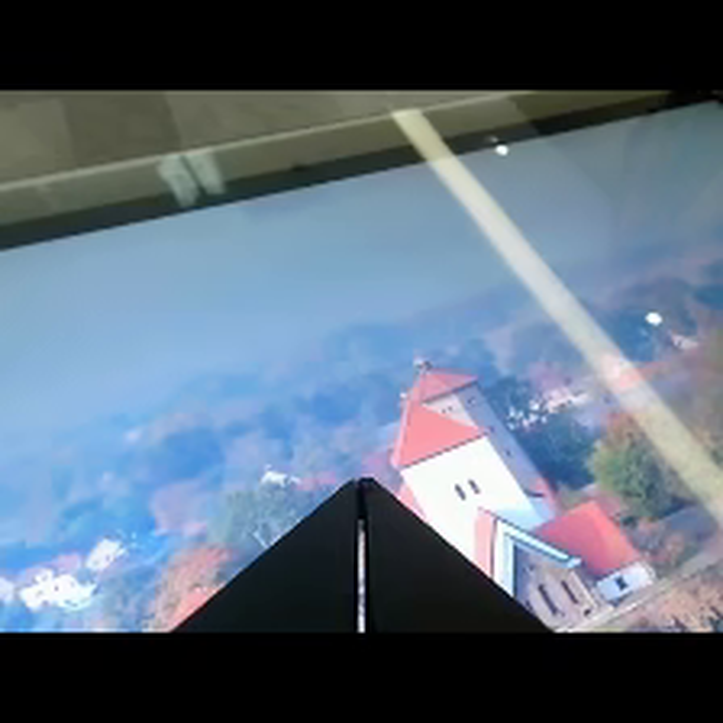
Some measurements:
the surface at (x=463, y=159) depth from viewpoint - 0.975 metres
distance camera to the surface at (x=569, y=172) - 0.974 metres
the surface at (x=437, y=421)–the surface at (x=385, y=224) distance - 0.279 metres
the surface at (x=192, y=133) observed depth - 0.968 metres
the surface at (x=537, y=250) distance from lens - 0.878 metres
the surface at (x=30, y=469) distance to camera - 0.671 metres
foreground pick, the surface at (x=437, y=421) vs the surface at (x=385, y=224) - the surface at (x=437, y=421)
